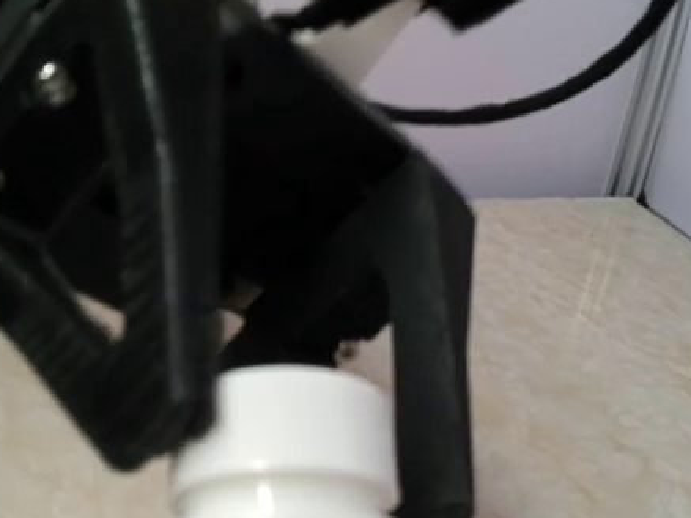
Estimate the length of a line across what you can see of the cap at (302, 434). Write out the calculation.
Actual size ≈ 2.2 cm
Edge pixels: (209, 430), (393, 439)
Size in the image = √((393 − 209)² + (439 − 430)²) = 184 px
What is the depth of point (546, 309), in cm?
63.8
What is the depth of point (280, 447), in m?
0.085
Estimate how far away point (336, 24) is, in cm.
16.3
